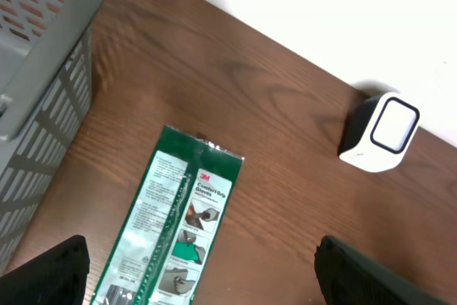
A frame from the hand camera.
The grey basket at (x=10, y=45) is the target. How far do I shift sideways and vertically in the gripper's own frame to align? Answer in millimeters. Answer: You'd move 262mm to the left and 41mm up.
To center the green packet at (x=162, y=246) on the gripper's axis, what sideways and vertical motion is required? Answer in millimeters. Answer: You'd move 55mm to the left and 223mm down.
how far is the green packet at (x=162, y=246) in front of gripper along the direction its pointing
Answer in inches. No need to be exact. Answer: 9in forward.
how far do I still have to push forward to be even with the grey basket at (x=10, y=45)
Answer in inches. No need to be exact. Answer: 13in in the pointing direction.
